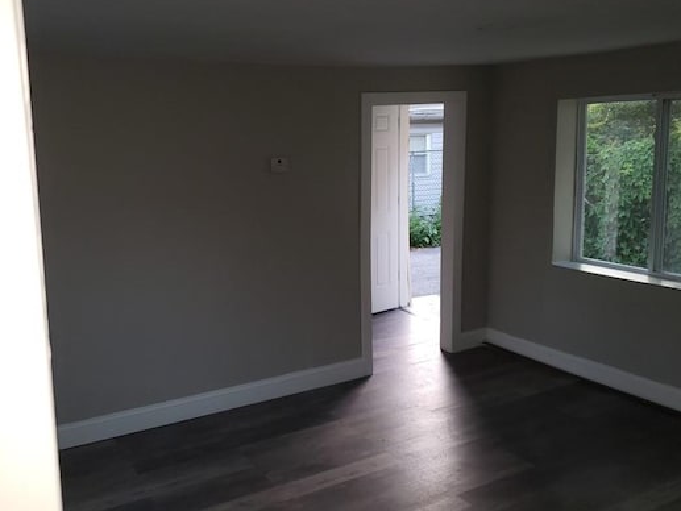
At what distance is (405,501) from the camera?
3.32 metres

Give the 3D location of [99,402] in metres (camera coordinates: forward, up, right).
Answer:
(3.96, -0.85, -1.40)

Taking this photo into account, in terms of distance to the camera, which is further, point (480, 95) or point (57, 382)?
point (480, 95)

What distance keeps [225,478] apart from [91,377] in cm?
101

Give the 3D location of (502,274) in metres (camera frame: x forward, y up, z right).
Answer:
(5.35, -0.15, 1.27)

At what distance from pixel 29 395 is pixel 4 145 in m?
0.31

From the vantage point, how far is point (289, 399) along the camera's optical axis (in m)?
4.53

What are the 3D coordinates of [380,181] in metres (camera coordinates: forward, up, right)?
(6.41, 0.70, 0.37)

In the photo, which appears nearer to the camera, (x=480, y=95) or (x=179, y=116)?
(x=179, y=116)

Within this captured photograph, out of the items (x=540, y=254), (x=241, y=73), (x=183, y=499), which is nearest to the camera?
(x=183, y=499)

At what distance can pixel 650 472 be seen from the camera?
11.6 feet

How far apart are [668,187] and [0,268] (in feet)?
13.8

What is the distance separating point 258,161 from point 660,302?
2.64 m

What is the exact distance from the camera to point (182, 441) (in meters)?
3.96

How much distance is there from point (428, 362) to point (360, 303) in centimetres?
80

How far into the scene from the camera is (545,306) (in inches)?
198

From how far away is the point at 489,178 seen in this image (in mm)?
5282

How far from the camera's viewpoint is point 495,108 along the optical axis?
516cm

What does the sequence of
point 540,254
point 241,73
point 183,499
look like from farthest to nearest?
point 540,254
point 241,73
point 183,499

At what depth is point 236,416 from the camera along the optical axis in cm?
428

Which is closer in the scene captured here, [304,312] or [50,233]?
[50,233]

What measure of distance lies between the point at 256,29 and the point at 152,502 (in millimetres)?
2291

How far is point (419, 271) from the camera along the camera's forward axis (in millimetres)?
8681
